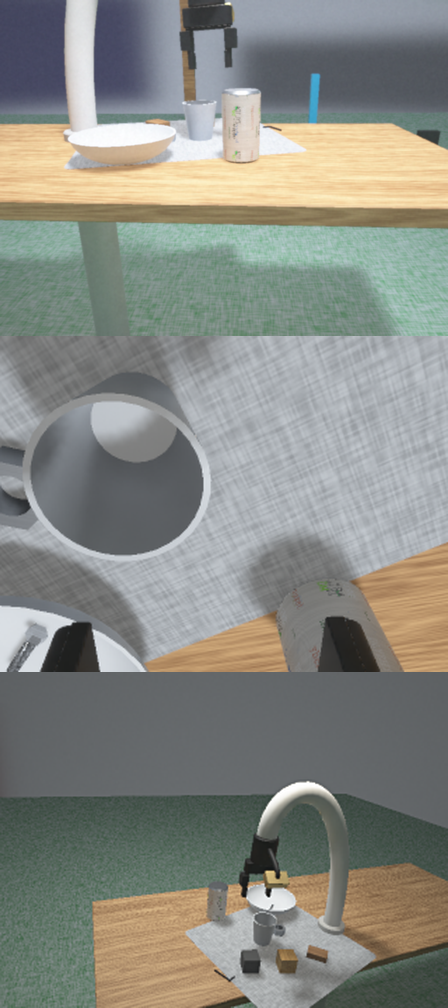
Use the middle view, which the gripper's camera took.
Query: In this picture, how far from the camera is the can at (303, 660), in meters? Roughly is fine.
Result: Close to 0.27 meters.
Query: In this picture, how far from the camera is the cup at (118, 471), in meters? Roughly is fine.
Result: Close to 0.26 meters.
Query: In this picture, how far from the camera is pixel (225, 456), in meters? Roughly is fine.
Result: Close to 0.28 meters.
